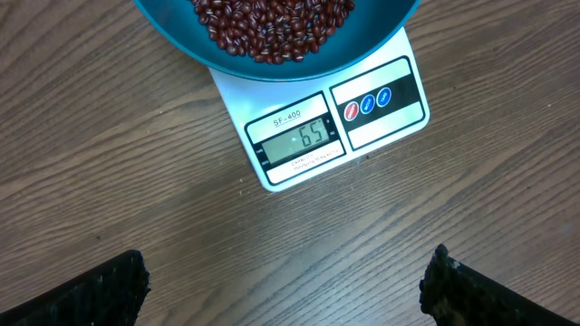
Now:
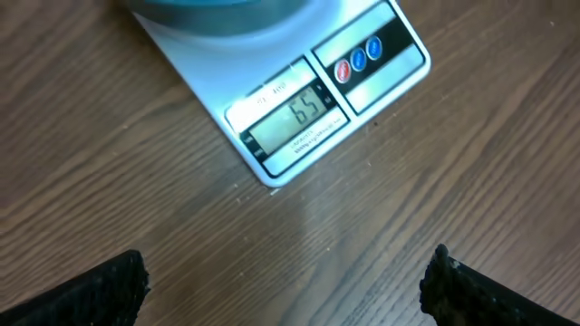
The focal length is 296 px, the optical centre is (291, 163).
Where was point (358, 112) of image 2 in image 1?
[354, 148]
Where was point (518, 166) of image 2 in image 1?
[474, 218]
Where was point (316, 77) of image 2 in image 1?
[328, 111]
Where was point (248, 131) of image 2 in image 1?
[261, 144]
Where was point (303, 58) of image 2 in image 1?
[320, 93]
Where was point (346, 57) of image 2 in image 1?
[358, 100]
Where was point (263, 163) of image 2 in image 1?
[266, 172]
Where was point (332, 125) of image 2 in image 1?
[330, 153]
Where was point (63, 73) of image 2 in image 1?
[117, 53]
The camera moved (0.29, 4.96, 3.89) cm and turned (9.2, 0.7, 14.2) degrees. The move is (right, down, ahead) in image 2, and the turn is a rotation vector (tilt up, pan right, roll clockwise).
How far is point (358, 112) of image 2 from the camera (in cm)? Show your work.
In image 1: (354, 148)
Lens distortion: small
With the camera's turn undone = (354, 148) rotated by (-9.2, -0.7, -14.2) degrees = (351, 181)
Shift in y = 181 - 112 = 69 px
Pixels from centre = 181 - 163 = 18 px
Depth = (focal length · move down - pixels from centre · move ahead) / shift = (296 · 4.96 - 18 · 3.89) / 69 = (1468.16 - 70.02) / 69 = 1398.14 / 69 = 20.3 cm
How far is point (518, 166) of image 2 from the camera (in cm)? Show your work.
In image 1: (474, 218)
Lens distortion: small
With the camera's turn undone = (474, 218) rotated by (-9.2, -0.7, -14.2) degrees = (489, 220)
Shift in y = 220 - 166 = 54 px
Pixels from centre = 220 - 163 = 57 px
Depth = (focal length · move down - pixels from centre · move ahead) / shift = (296 · 4.96 - 57 · 3.89) / 54 = (1468.16 - 221.73) / 54 = 1246.43 / 54 = 23.1 cm
